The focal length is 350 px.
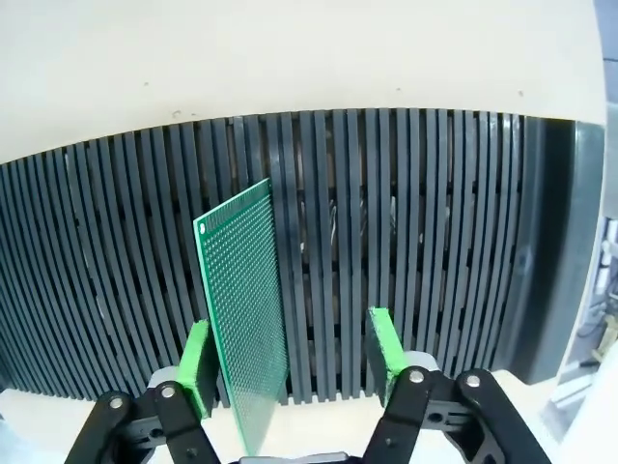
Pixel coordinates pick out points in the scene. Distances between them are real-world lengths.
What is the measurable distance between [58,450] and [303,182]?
38.0 cm

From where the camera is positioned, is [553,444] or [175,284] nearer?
[175,284]

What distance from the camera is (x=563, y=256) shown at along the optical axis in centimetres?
17.1

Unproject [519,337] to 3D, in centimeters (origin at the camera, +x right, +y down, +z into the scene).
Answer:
(14.5, 6.7, 20.7)

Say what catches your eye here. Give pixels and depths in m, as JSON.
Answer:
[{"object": "green circuit board", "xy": [241, 309], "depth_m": 0.137}, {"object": "black slotted rack", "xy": [435, 222], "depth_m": 0.183}]

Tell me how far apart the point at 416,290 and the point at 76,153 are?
209mm

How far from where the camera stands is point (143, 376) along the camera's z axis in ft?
0.680

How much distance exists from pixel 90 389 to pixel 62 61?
22.6 centimetres

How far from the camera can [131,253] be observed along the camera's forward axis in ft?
0.587

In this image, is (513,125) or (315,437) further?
(315,437)

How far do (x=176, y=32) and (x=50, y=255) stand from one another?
0.494ft

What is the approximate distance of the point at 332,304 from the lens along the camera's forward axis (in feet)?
0.638

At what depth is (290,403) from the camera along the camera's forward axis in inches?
9.31

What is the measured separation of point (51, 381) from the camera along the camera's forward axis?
203 millimetres

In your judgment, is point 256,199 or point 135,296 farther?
point 135,296

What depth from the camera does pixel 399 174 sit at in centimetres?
17.1

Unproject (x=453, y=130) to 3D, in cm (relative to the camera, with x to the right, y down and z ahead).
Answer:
(7.5, -5.8, 16.7)

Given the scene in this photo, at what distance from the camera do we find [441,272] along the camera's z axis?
0.194 metres
